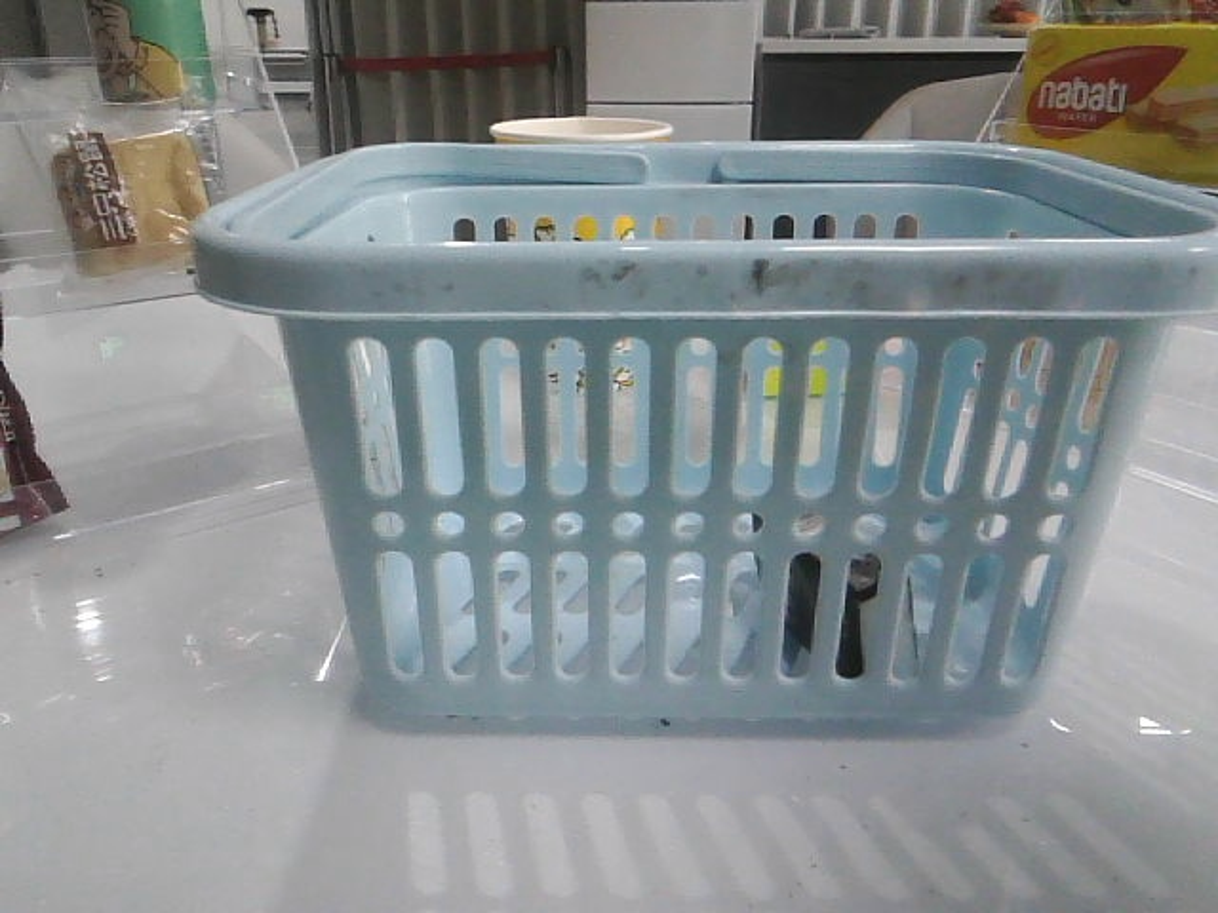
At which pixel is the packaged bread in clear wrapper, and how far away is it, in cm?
(132, 204), 53.4 cm
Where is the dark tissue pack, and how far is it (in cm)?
(849, 651), 32.7 cm
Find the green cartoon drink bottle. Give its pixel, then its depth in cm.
(143, 50), 56.0 cm
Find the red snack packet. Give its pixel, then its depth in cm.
(29, 493), 46.0 cm
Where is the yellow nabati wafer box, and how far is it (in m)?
(1137, 97), 0.589 m
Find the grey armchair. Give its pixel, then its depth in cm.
(982, 107), 166.1 cm
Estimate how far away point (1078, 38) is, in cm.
61.2
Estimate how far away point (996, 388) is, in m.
0.27
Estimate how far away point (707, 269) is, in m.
0.24
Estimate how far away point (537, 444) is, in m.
0.28
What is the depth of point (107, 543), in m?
0.47
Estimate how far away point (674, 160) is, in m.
0.45
